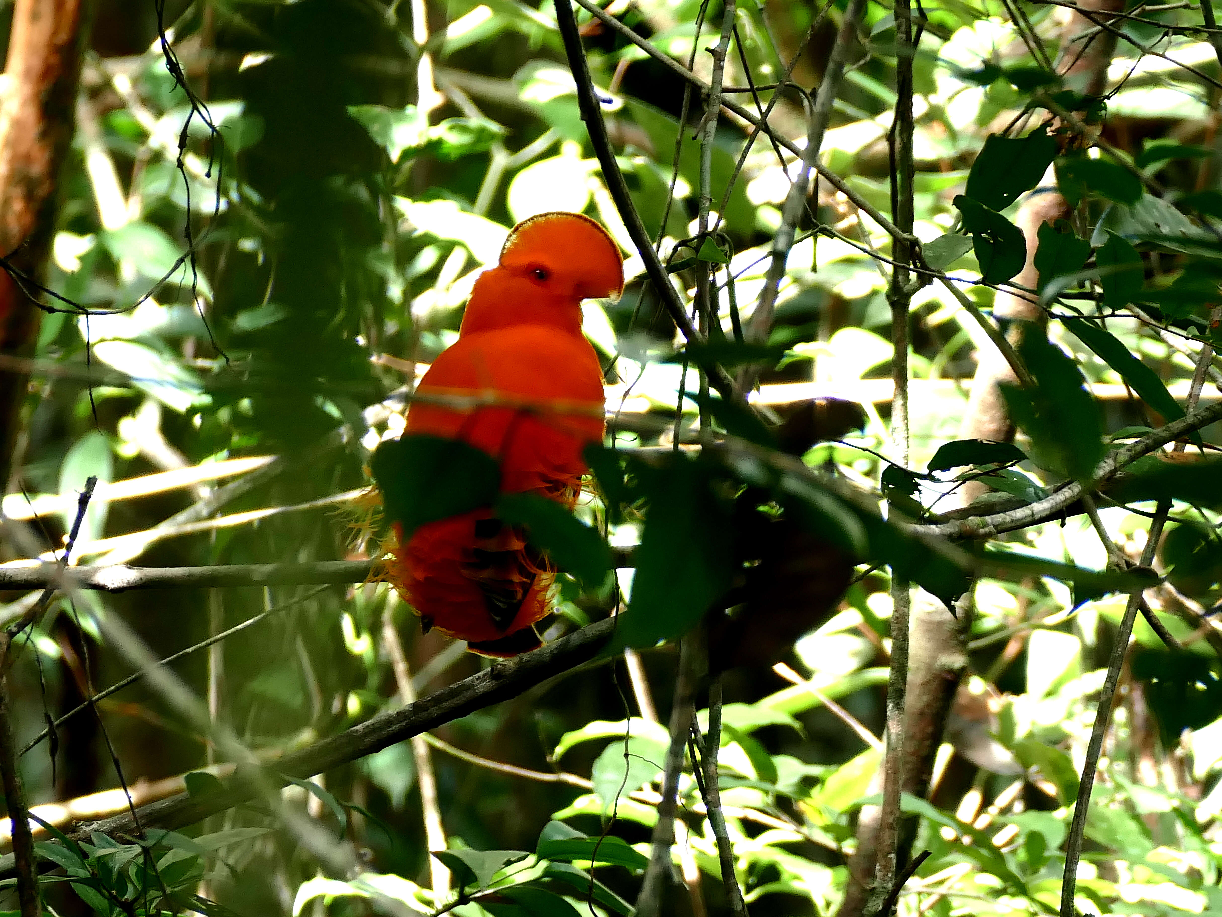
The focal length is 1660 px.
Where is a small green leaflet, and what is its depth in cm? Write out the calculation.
Position in the image: (1128, 368)
Edges: (1064, 318), (1200, 438)
Apparent size = sqrt((1200 - 1064)^2 + (438 - 318)^2) = 181 px
Real size ≈ 10.4 cm
Depth = focal length * real size / apparent size = 1660 * 10.4 / 181 = 95.4 cm
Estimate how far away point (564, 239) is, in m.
1.147
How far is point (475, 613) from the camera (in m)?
1.098
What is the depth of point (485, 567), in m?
1.041
